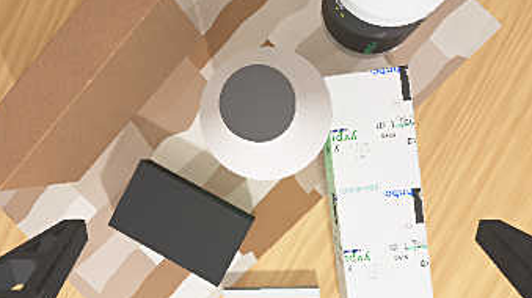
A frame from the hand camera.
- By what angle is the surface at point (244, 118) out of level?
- 0 degrees
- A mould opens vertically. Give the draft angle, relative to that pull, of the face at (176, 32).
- 0 degrees
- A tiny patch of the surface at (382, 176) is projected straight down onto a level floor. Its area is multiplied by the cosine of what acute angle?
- 0 degrees
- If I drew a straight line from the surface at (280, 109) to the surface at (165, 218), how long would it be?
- 17 cm
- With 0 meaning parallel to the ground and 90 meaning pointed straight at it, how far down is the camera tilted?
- 86 degrees
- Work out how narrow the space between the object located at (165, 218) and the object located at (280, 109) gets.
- 3 cm
